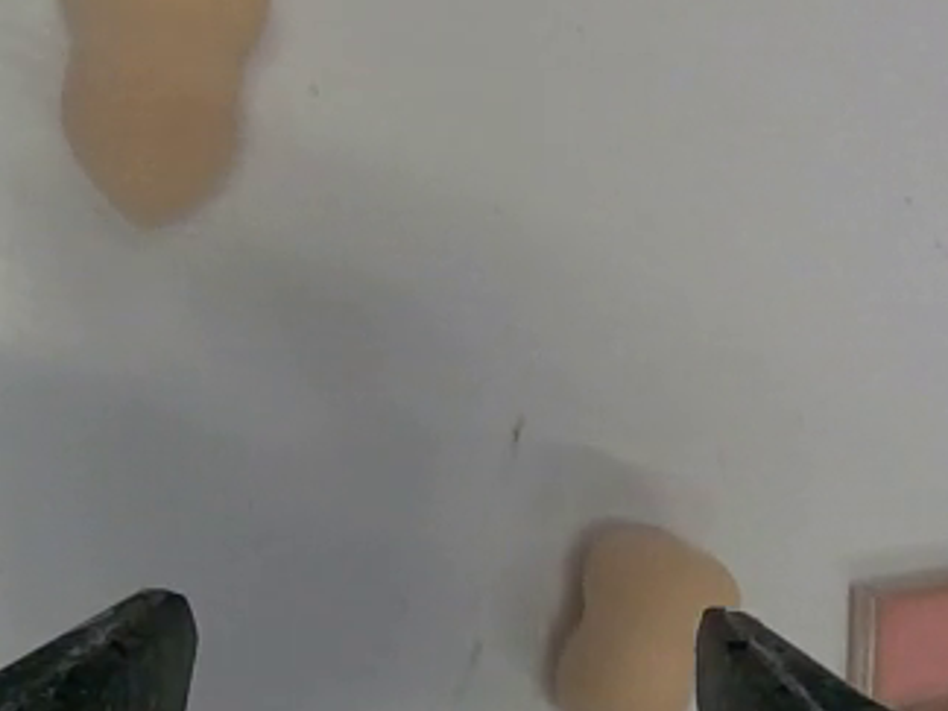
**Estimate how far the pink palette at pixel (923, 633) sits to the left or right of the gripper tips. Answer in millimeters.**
right 131 mm

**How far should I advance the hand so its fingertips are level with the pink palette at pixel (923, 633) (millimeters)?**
98 mm

